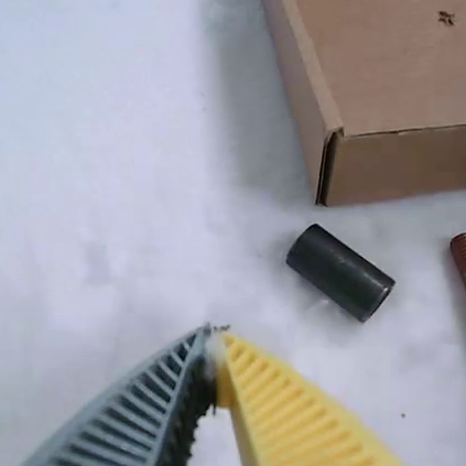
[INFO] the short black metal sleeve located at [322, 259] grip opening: 18 millimetres
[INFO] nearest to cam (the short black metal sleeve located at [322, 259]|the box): the short black metal sleeve
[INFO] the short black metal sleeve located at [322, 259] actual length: 36 millimetres
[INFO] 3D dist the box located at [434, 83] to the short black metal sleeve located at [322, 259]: 105 millimetres
